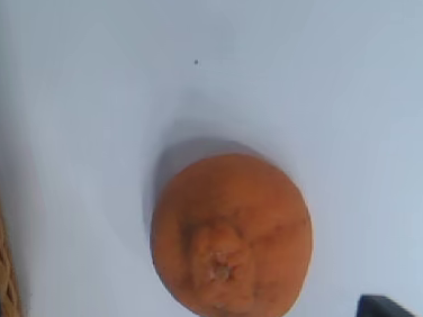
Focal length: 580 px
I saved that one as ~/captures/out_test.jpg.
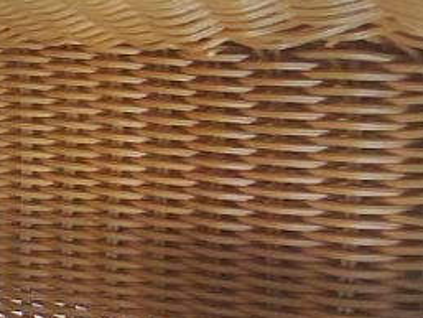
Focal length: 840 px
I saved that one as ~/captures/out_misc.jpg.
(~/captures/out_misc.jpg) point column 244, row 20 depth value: 25 centimeters
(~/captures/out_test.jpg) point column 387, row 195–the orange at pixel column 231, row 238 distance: 9 centimeters
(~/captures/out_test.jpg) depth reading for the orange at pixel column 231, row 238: 26 centimeters
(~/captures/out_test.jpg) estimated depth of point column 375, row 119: 29 centimeters
